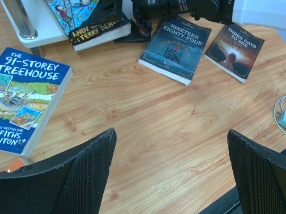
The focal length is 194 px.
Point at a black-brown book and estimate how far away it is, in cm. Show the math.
Pixel: (235, 51)
Edges: (215, 37), (254, 62)
Size in the image = √((254 − 215)² + (62 − 37)²) = 46 px
Real size ≈ 14.7 cm
Depth = focal length × real size ÷ size in the image = 194 × 14.7 ÷ 46 = 62.0 cm
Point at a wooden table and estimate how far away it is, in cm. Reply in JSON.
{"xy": [167, 116], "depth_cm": 47.2}
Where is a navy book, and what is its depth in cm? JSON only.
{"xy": [176, 49], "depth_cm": 52.9}
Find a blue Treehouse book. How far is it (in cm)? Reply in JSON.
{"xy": [19, 98], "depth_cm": 36.4}
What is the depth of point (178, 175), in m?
0.427
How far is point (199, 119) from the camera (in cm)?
49.6
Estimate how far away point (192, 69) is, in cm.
50.9
